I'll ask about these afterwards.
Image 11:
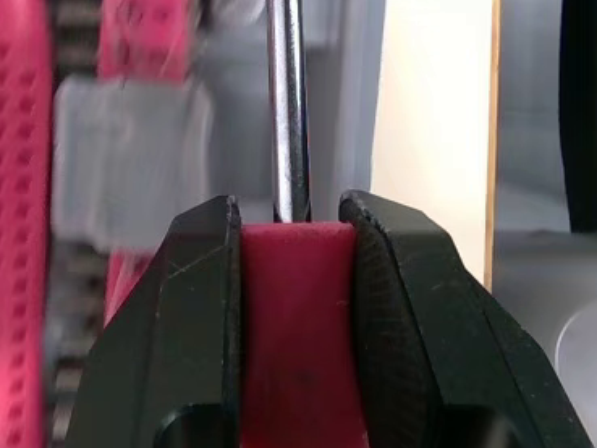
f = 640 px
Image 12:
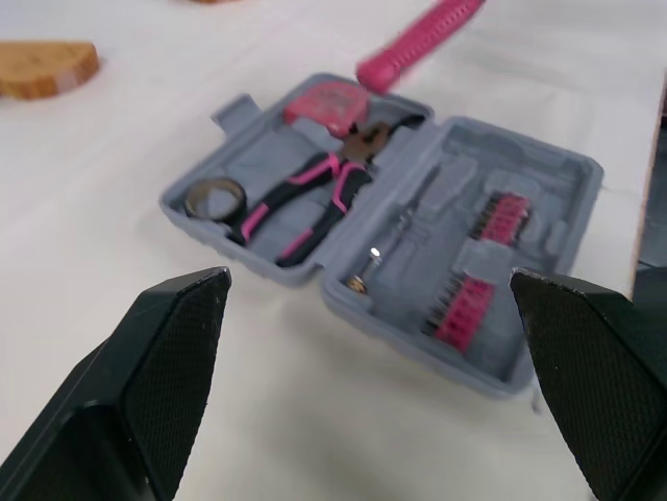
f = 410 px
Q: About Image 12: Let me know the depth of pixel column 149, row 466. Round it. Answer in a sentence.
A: The distance between the lens and pixel column 149, row 466 is 6 centimetres.
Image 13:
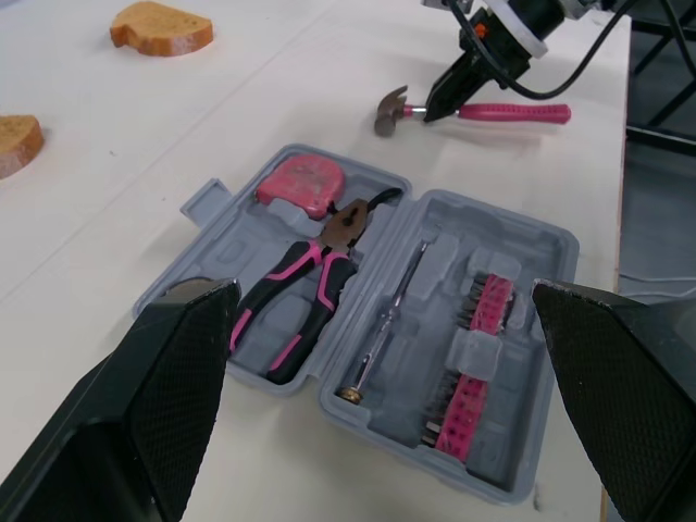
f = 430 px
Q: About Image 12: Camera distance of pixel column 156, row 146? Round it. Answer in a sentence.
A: From where the picture was taken, pixel column 156, row 146 is about 34 centimetres away.
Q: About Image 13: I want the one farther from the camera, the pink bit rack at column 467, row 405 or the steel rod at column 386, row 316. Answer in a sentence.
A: Given the pink bit rack at column 467, row 405 and the steel rod at column 386, row 316, the farther one from the lens is the steel rod.
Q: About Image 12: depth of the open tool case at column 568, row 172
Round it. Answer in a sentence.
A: The open tool case at column 568, row 172 is at a depth of 30 centimetres.
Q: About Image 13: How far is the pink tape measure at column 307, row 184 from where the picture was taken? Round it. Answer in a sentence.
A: The camera sees the pink tape measure at column 307, row 184 at a depth of 34 centimetres.
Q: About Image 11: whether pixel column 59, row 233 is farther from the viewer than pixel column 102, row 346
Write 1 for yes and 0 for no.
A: 1
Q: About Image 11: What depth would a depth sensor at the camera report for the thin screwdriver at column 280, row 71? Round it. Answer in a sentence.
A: From the lens, the thin screwdriver at column 280, row 71 is about 10 centimetres away.
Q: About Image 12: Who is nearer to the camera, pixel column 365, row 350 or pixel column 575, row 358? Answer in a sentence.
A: The nearer to the camera, of pixel column 365, row 350 and pixel column 575, row 358, is pixel column 575, row 358.
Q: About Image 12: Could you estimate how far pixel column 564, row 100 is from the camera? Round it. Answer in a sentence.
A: The scene depth at pixel column 564, row 100 is 38 centimetres.
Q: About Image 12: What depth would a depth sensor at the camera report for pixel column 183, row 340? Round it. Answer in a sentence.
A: The estimated depth of pixel column 183, row 340 from the camera is 7 centimetres.
